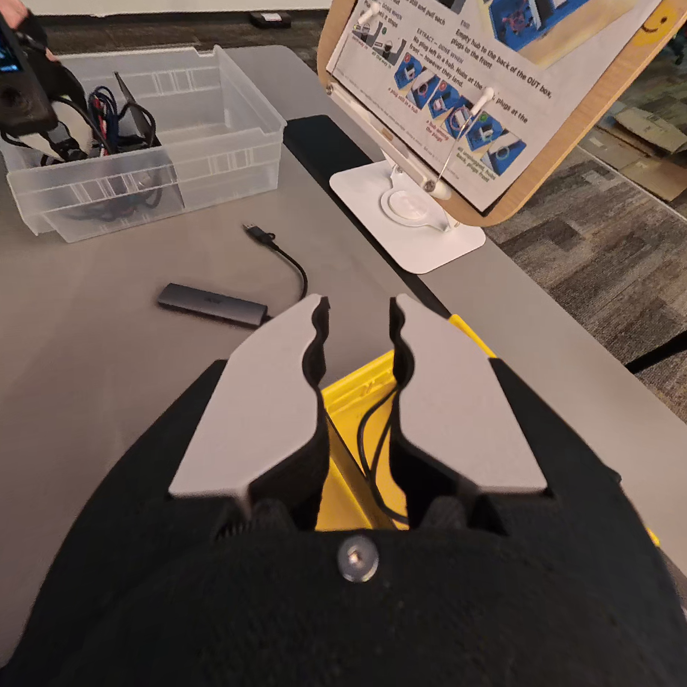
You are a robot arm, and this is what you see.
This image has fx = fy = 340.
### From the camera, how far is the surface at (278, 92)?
63.2 centimeters

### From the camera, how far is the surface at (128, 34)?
205.4 centimeters

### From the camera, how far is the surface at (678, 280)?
161.4 centimeters

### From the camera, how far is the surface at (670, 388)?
128.9 centimeters

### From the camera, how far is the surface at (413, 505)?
7.8 centimeters

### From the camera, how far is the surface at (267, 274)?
42.7 centimeters

